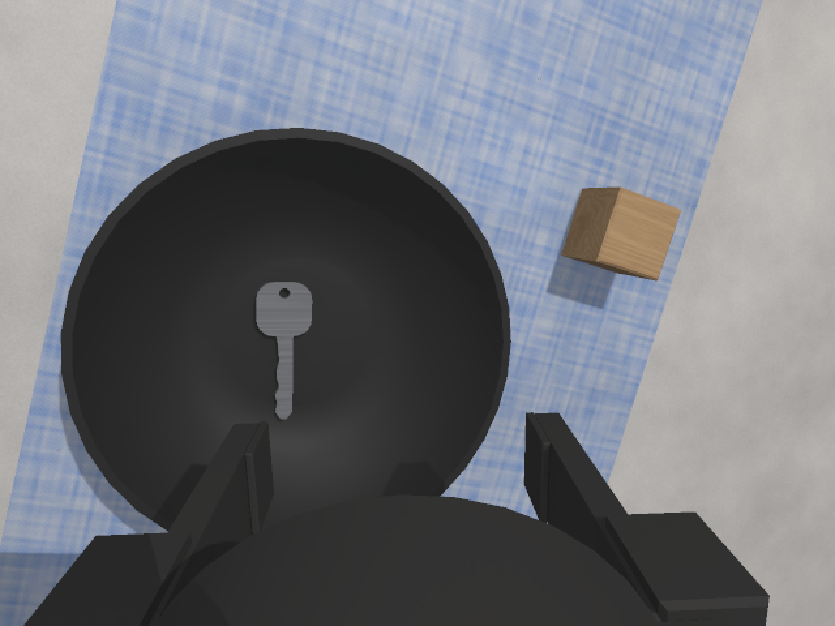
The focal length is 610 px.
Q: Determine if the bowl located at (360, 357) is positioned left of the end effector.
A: yes
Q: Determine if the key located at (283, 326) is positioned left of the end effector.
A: yes
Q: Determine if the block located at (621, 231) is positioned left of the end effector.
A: no
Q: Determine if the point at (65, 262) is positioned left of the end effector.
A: yes
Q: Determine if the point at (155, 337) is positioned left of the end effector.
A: yes
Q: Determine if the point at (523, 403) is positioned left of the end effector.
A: no
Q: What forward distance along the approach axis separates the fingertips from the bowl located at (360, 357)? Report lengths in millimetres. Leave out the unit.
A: 79
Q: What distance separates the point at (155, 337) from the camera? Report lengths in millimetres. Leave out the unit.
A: 211
